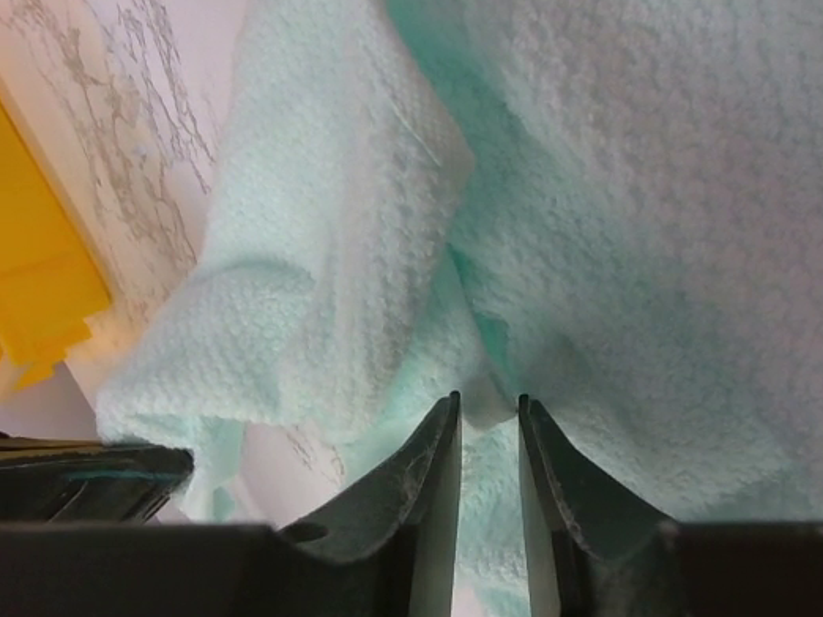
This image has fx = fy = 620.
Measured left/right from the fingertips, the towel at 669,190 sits 31mm right.
